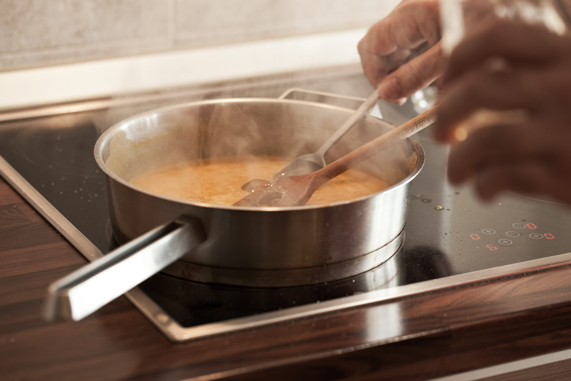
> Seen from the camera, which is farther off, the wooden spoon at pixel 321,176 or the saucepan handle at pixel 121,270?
That would be the wooden spoon.
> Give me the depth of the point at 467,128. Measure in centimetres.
Close to 46.2cm.
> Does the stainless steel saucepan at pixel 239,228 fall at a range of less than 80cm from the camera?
Yes
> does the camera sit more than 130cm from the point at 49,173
No
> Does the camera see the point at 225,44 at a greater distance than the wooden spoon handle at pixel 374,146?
Yes
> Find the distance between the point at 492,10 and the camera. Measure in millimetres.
Roughly 454mm.
